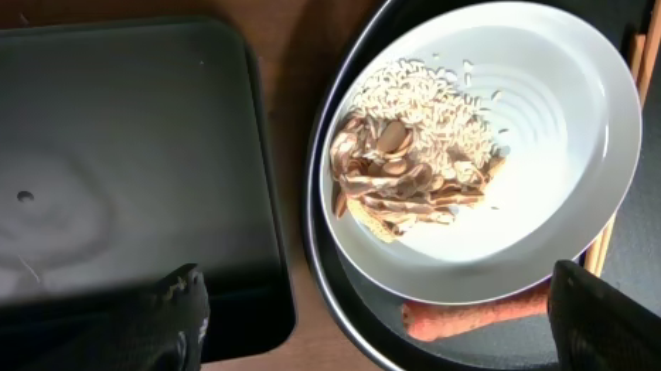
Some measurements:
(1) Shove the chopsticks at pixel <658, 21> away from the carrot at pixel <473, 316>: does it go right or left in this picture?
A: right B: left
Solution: A
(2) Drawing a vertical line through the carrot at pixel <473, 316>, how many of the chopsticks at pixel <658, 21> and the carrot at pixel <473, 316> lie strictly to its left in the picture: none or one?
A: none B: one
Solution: A
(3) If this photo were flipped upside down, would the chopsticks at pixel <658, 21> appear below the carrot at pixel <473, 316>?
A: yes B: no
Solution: A
